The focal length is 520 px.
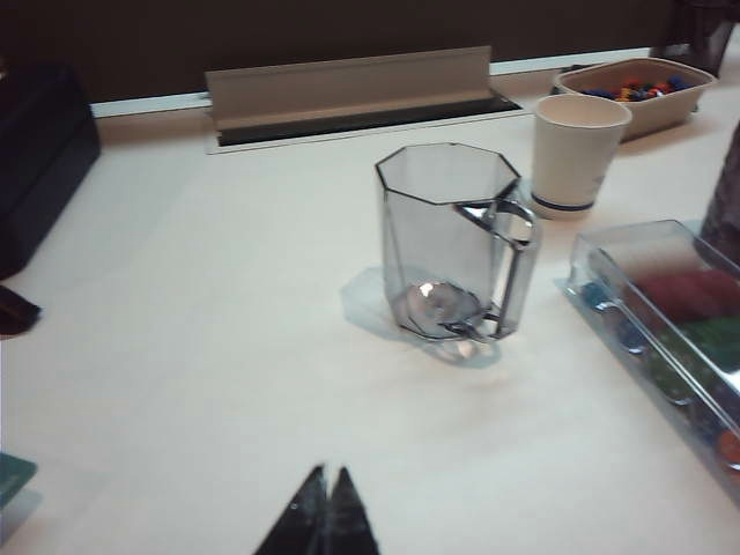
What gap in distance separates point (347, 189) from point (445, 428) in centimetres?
28.0

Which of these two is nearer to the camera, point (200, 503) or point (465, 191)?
point (200, 503)

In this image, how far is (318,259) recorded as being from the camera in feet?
1.325

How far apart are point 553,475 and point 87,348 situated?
28.1 cm

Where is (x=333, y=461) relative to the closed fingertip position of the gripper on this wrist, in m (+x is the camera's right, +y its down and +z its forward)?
(-0.014, 0.054, 0.168)

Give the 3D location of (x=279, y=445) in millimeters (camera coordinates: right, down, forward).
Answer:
(-52, 86, 271)

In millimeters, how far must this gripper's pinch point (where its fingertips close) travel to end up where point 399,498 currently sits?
167

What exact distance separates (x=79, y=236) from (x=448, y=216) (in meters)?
0.328

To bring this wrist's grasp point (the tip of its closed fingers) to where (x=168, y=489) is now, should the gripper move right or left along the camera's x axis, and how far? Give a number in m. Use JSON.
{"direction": "left", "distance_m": 0.092}

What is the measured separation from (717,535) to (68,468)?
30.5cm

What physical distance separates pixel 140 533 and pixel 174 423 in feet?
0.196

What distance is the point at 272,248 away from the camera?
416 millimetres

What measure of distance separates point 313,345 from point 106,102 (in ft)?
1.615

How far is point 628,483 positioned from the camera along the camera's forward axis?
0.252m

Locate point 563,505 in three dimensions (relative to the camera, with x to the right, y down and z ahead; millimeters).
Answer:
(85, 105, 243)

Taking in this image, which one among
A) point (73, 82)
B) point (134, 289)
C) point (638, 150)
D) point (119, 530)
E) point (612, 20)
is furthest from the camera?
point (612, 20)

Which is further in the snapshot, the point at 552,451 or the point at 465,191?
the point at 465,191

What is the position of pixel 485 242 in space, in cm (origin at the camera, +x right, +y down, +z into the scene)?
(5.4, -1.9, 26.9)

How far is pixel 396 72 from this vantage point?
67.2cm

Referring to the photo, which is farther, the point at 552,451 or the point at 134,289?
the point at 134,289

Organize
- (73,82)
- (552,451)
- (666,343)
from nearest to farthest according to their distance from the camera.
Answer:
1. (552,451)
2. (666,343)
3. (73,82)

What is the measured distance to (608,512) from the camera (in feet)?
0.789

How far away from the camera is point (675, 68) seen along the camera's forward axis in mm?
634

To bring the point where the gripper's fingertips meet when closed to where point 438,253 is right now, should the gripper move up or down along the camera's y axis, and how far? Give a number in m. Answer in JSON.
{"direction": "up", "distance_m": 0.052}

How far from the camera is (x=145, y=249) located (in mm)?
417

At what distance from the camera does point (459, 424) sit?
28.0cm

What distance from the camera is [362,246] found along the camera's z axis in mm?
417
